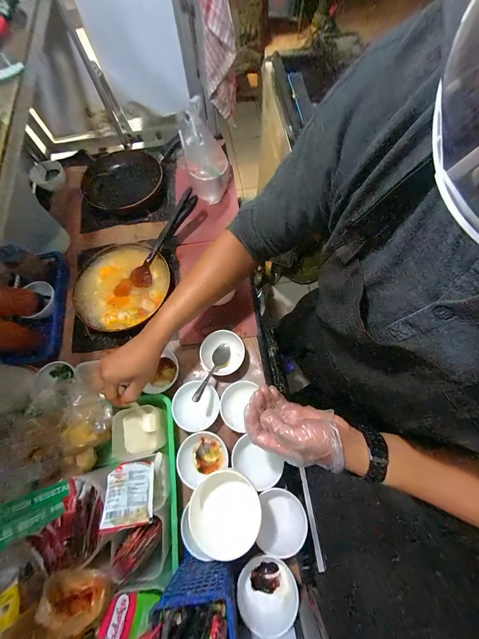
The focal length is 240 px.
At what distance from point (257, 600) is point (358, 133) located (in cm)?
64.7

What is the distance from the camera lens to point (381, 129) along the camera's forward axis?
7.46 inches

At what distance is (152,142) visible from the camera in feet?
2.814

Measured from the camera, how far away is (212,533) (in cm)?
37.0

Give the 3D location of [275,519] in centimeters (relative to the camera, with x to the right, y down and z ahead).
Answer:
(6.5, 35.6, 42.6)

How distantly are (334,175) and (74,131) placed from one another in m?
0.913

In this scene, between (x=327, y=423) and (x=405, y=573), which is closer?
(x=327, y=423)

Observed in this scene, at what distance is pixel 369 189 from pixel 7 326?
71.6cm

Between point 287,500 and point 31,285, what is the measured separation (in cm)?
73.8

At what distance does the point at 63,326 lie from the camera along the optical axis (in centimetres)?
59.9

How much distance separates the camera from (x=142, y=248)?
0.632m

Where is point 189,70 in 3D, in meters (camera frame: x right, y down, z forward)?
(-0.151, -0.754, 0.726)

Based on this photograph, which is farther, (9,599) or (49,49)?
(49,49)

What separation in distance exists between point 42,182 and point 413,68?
3.149 ft

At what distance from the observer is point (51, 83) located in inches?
23.11

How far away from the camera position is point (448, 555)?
38.3 centimetres

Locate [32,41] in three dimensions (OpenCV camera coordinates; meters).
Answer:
(-0.423, -0.570, 0.492)

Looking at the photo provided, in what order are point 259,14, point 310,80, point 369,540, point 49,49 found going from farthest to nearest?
point 259,14 → point 310,80 → point 49,49 → point 369,540

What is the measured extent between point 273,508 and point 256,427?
21.4 cm

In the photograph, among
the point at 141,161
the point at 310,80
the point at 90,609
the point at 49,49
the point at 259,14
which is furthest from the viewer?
the point at 259,14

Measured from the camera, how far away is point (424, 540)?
0.412m

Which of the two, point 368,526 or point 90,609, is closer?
point 90,609

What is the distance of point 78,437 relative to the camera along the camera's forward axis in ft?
1.334
